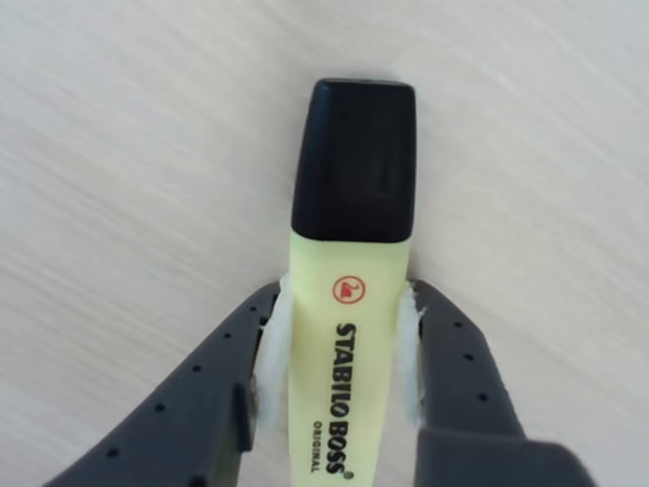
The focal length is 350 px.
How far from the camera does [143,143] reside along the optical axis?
0.110m

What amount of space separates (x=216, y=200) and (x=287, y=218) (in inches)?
0.94

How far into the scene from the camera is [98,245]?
0.123m

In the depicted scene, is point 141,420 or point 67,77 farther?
point 67,77

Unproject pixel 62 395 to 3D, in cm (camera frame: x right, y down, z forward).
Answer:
(-9.8, 5.4, 14.8)

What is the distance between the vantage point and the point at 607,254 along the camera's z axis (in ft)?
0.367

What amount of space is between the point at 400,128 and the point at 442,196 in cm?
2.8

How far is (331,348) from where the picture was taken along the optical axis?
0.376ft

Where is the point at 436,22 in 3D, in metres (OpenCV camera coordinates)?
(0.037, -0.065, 0.094)

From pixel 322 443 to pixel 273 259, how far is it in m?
0.069

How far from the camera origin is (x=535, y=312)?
121mm

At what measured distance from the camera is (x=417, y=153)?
0.106m

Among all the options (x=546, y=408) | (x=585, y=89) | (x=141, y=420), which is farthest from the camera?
(x=546, y=408)

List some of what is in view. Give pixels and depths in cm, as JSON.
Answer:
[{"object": "yellow pen", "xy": [344, 376], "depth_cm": 11.8}]

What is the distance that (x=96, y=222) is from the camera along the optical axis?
0.120 m

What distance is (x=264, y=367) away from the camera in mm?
87

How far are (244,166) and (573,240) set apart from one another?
0.106 m

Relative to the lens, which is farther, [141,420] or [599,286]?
[599,286]
